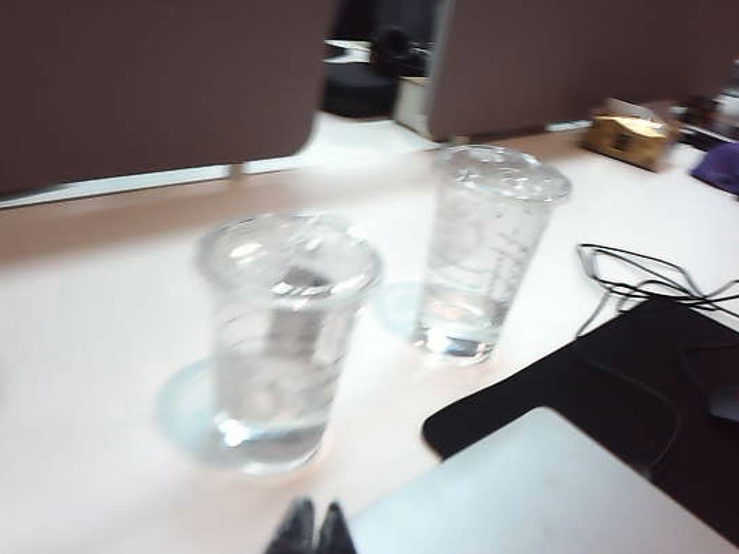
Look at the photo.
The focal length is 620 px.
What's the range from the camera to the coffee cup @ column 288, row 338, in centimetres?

30.8 cm

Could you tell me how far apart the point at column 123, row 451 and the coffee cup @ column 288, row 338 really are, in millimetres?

129 mm

